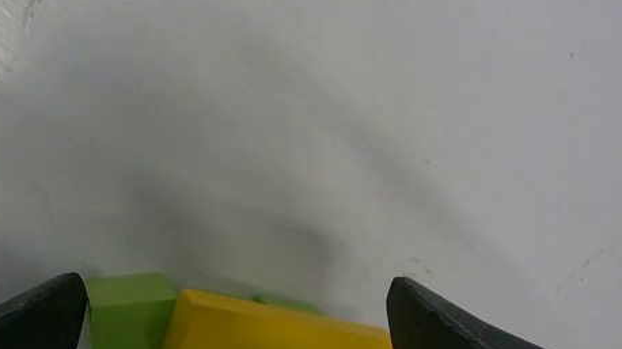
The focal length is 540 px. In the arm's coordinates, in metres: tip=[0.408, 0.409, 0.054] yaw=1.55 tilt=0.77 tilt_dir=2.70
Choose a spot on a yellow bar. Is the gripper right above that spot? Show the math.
Yellow bar: at (228, 345)
Spot straight below the gripper: (200, 259)
Gap right in the image ≈ -0.002 m
Gap up in the image ≈ -0.016 m
Image right, in the arm's axes = (cos(yaw), sin(yaw)) = (cos(1.55), sin(1.55)) = (0.021, 1.000)
Image up, in the arm's axes = (-sin(yaw), cos(yaw)) = (-1.000, 0.021)
Move = gap right · image right + gap up · image up = -0.002 · (0.021, 1.000) + (-0.016) · (-1.000, 0.021) = (0.016, -0.002) m
Target = tip + move = (0.408, 0.409) + (0.016, -0.002) = (0.424, 0.407) m
Length of the move = √(0.016² + (-0.002)²) = 0.016 m
Lined up (within 0.02 m)? 0.016 < 0.02, so yes
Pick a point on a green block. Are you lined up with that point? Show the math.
Green block: at (131, 306)
Spot straight below the gripper: (200, 259)
Gap right in the image ≈ -0.027 m
Gap up in the image ≈ -0.005 m
Image right, in the arm's axes = (cos(yaw), sin(yaw)) = (cos(1.55), sin(1.55)) = (0.021, 1.000)
Image up, in the arm's axes = (-sin(yaw), cos(yaw)) = (-1.000, 0.021)
Move = gap right · image right + gap up · image up = -0.027 · (0.021, 1.000) + (-0.005) · (-1.000, 0.021) = (0.004, -0.027) m
Target = tip + move = (0.408, 0.409) + (0.004, -0.027) = (0.412, 0.382) m
Length of the move = √(0.004² + (-0.027)²) = 0.027 m
Lined up (within 0.02 m)? 0.027 ≥ 0.02, so no
